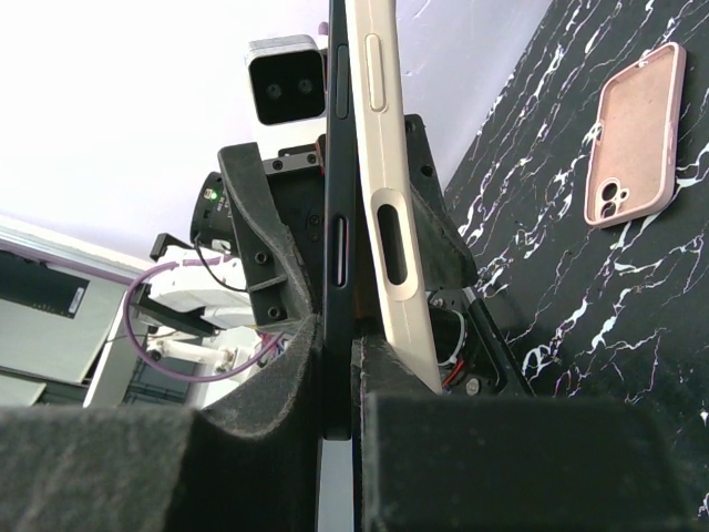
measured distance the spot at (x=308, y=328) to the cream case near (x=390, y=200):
1.7 inches.
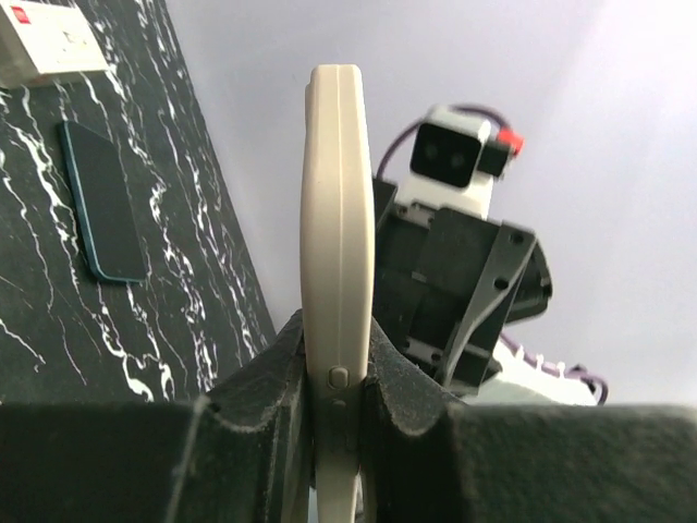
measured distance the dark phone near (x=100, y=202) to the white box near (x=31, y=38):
5.2 inches.
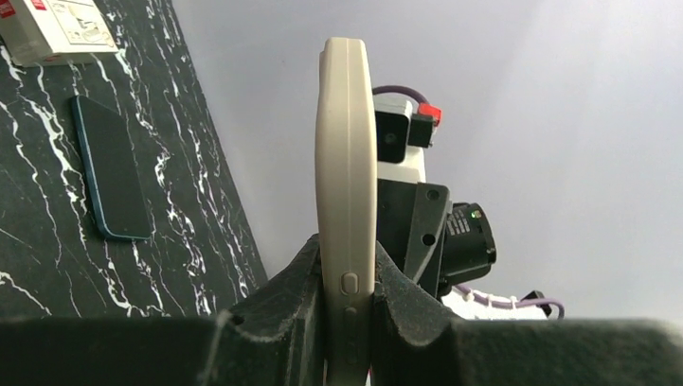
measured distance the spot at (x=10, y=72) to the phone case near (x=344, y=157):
14.9 inches.
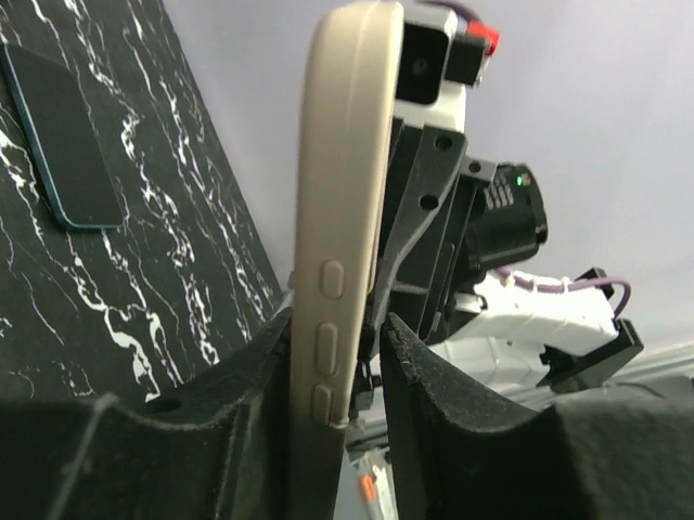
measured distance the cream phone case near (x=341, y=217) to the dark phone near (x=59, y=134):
14.7 inches.
